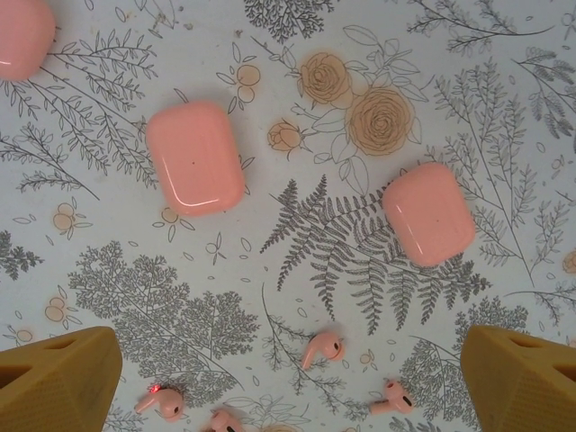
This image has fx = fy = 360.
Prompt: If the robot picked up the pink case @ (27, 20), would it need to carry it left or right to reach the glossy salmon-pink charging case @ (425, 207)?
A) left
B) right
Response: B

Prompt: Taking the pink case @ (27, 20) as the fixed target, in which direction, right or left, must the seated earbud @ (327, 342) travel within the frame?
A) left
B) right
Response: A

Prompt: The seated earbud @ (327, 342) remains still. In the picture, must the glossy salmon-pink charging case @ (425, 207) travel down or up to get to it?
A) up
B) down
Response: B

